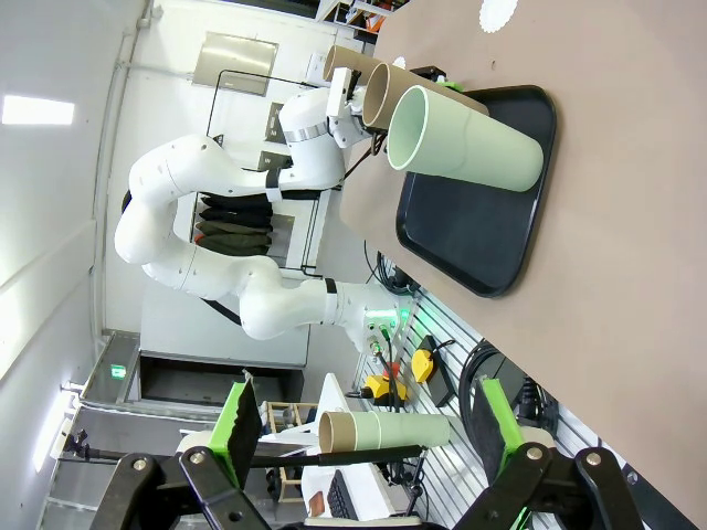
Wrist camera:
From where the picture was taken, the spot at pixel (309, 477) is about 133.7 centimetres away.
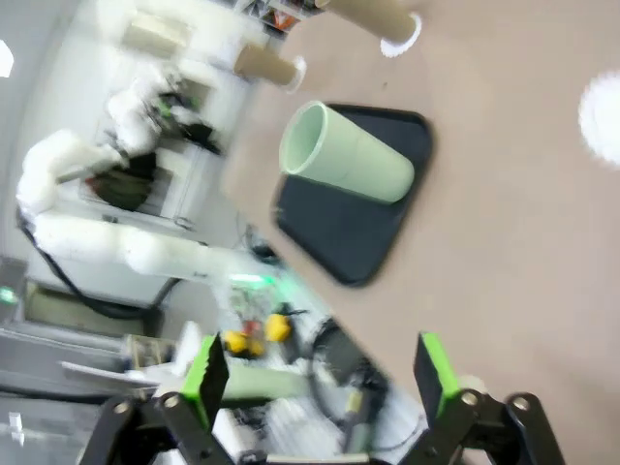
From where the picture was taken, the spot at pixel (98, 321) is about 441.4 centimetres away.
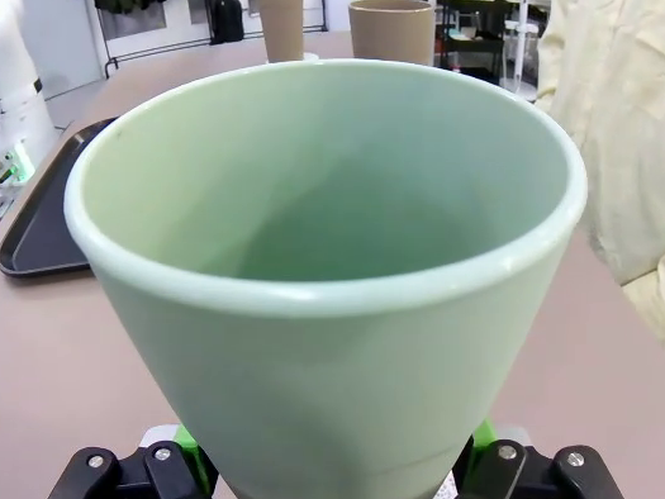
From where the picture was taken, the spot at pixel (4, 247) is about 37.9 centimetres away.
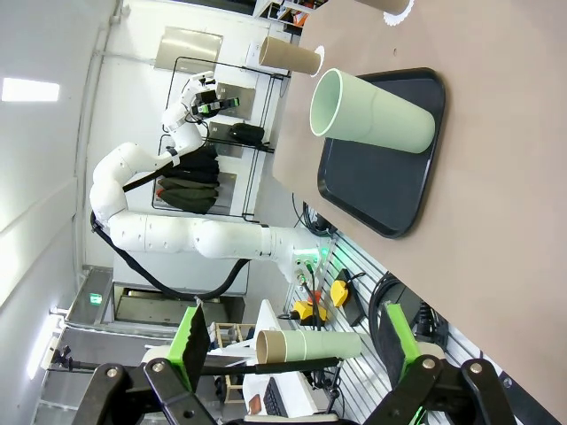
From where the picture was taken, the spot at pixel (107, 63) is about 359.9 centimetres away.
